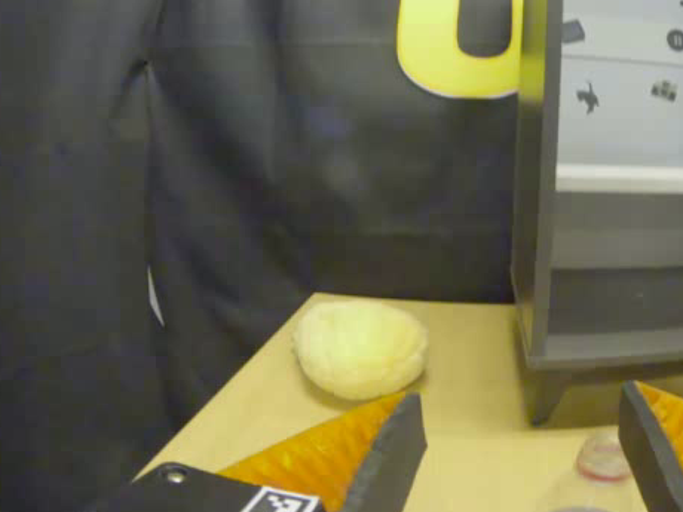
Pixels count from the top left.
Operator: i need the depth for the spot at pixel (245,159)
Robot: 99.2cm
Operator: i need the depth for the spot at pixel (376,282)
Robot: 101.4cm
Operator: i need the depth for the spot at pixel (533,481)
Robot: 45.8cm
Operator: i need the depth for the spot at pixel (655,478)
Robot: 8.9cm
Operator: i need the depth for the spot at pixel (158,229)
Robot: 105.4cm
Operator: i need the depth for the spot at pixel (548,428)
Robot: 54.3cm
